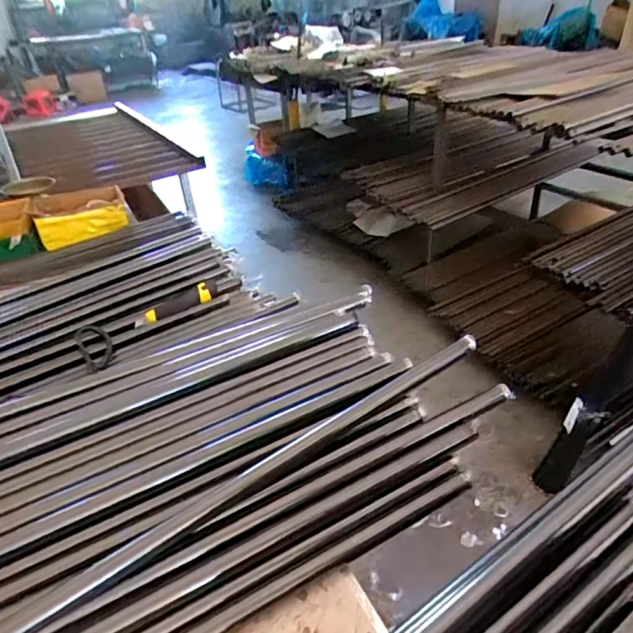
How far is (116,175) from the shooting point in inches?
78.41

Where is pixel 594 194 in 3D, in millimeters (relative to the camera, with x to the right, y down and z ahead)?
(1448, -636, 2428)

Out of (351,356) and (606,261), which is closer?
(351,356)

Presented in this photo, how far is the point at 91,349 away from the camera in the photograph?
761 millimetres

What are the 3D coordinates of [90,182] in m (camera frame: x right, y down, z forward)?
(-1.005, -0.594, 2.074)

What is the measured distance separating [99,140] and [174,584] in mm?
1976

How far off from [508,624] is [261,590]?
23.0 cm

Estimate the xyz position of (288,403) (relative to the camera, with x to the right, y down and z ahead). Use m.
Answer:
(-0.036, 0.114, 0.612)

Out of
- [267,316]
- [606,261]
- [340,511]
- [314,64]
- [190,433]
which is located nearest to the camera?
[340,511]

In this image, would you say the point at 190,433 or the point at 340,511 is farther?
the point at 190,433

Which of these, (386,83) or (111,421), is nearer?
(111,421)

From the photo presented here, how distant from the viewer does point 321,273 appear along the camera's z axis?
110.90 inches

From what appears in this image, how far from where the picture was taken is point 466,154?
2.10 m

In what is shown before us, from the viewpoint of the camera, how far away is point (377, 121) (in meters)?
2.40

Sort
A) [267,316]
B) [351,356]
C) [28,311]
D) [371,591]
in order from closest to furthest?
[351,356], [267,316], [28,311], [371,591]

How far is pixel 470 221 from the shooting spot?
6.787ft

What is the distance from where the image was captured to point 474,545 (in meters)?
1.30

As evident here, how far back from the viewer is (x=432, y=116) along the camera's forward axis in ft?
7.22

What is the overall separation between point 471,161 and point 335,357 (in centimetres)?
181.8

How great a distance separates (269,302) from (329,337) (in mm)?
227

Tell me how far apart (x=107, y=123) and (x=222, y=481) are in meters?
1.88

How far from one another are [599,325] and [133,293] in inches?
49.70

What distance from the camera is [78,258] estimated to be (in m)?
1.05
